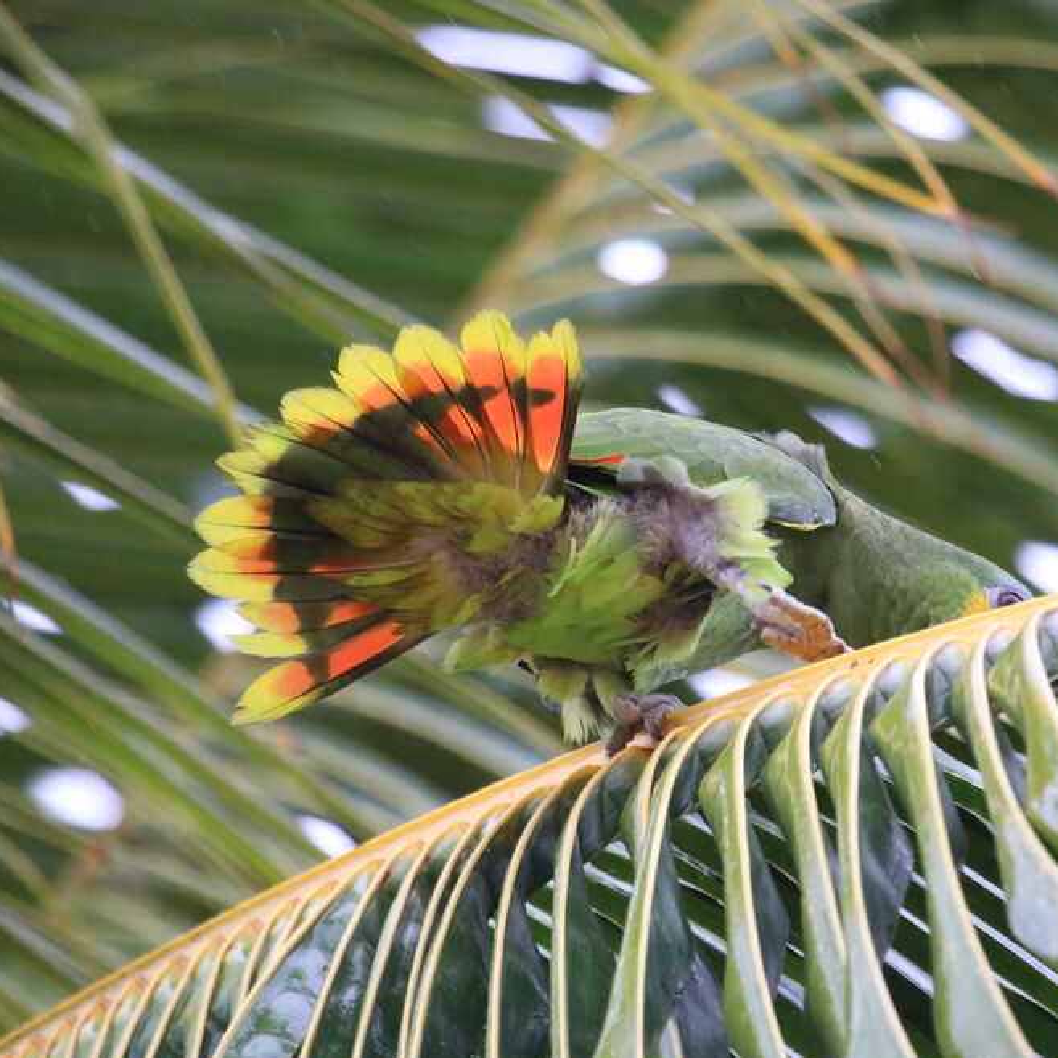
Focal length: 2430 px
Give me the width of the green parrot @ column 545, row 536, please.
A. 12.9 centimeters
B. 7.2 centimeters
A
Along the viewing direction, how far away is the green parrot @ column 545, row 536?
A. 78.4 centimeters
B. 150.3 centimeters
A
